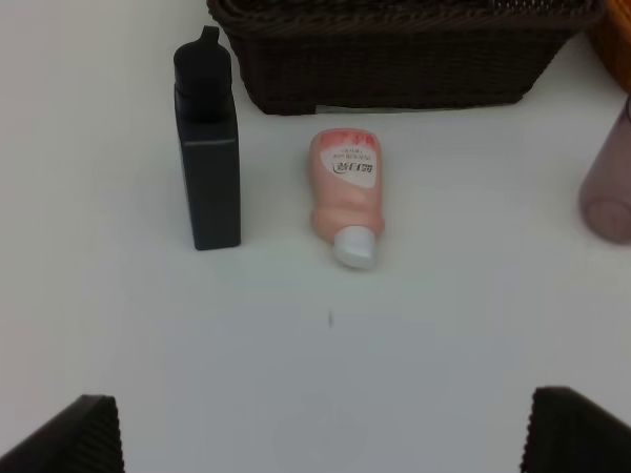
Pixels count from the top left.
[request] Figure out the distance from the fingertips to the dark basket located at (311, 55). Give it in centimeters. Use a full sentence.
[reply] Distance from the claw tips to the dark basket located at (311, 55) is estimated at 39.3 cm.
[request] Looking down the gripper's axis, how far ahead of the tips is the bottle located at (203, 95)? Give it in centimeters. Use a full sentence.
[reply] The gripper's remaining advance to be level with the bottle located at (203, 95) is 26.5 cm.
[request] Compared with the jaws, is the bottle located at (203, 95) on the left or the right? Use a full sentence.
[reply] Measured against the claw, the bottle located at (203, 95) lies left.
